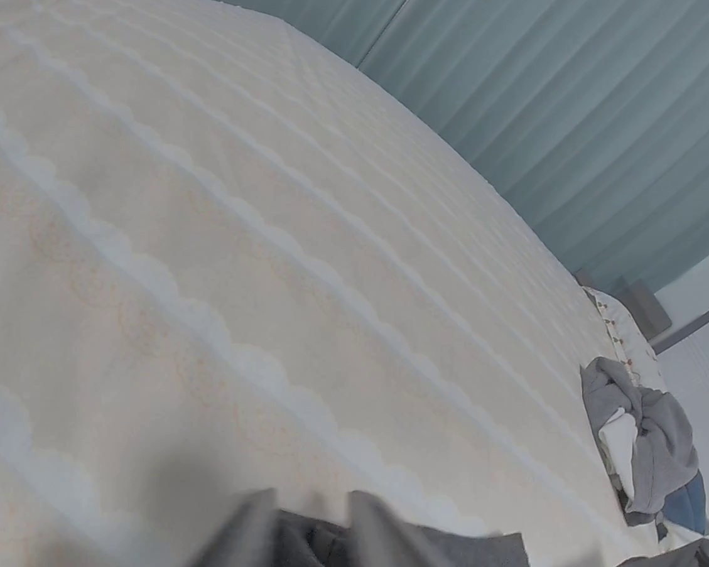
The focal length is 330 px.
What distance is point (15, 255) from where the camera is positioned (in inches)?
3.28

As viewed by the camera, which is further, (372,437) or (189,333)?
(372,437)

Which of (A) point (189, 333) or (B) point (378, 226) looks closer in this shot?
(A) point (189, 333)

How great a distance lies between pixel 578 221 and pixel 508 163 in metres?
0.405

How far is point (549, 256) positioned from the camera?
3.176 feet

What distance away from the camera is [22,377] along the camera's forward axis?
0.216 feet

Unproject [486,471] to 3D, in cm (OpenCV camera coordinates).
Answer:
(8.3, 11.0, 17.3)

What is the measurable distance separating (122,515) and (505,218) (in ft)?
2.896

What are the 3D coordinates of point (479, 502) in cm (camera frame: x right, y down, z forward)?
(7.4, 11.8, 15.3)

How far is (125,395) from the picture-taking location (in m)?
0.085

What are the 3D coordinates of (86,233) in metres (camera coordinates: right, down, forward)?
(-0.110, -0.025, 0.109)

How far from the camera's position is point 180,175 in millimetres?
166

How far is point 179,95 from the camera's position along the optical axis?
22.4 cm

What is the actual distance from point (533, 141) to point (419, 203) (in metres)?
1.138

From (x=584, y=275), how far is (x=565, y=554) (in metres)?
1.572

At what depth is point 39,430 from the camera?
61 mm

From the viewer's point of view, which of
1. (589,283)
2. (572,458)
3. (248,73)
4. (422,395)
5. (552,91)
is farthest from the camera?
(589,283)

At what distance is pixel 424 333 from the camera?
8.51 inches

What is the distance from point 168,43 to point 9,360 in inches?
14.96

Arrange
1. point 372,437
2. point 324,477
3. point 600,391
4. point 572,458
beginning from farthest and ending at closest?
1. point 600,391
2. point 572,458
3. point 372,437
4. point 324,477

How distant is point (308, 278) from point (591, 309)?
1.150 m

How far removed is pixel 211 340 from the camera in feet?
0.387

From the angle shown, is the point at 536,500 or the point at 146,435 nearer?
the point at 146,435
